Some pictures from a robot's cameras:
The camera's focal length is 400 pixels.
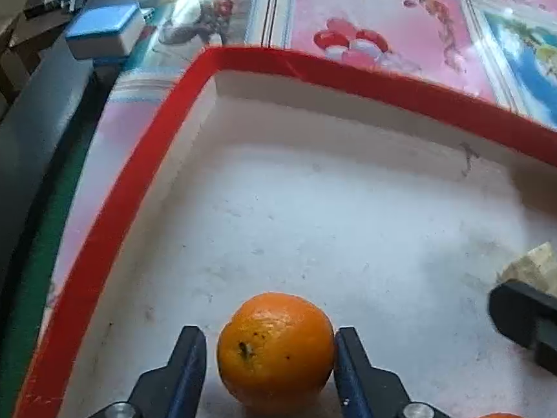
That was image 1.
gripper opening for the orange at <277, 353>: 3 cm
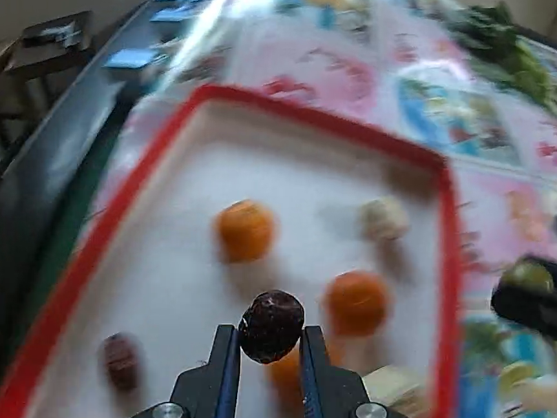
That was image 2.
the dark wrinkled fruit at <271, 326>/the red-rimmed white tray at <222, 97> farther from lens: the red-rimmed white tray
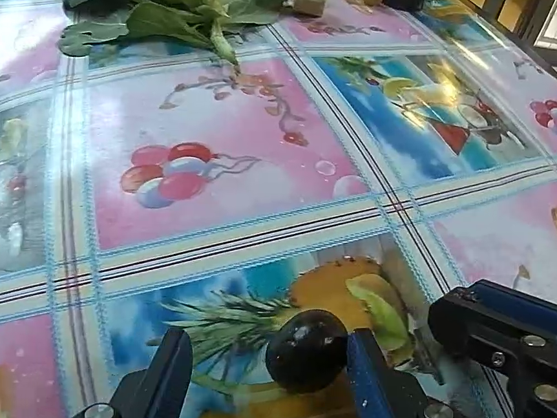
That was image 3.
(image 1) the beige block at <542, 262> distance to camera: 12 cm
